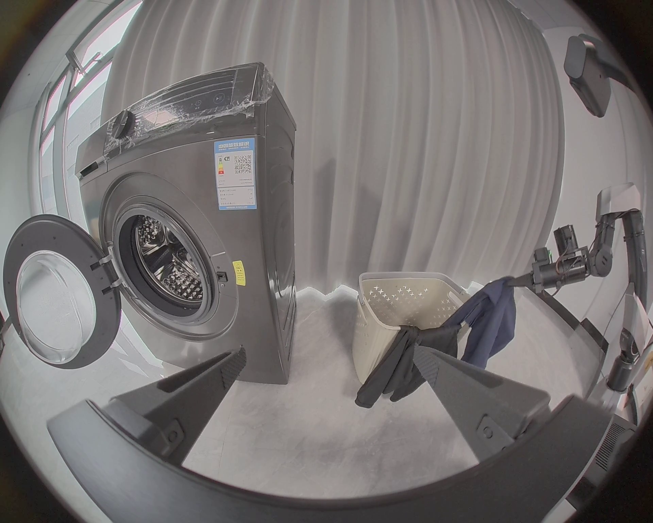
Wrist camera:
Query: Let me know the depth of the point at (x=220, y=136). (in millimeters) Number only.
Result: 208
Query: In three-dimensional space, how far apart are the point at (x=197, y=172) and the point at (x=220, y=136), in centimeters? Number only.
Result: 7.0
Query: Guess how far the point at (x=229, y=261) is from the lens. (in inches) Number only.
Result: 12.2
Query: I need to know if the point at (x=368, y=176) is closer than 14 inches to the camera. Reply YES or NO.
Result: NO.
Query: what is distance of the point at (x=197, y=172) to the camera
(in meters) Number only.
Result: 0.230
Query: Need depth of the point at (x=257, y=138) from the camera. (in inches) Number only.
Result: 8.6
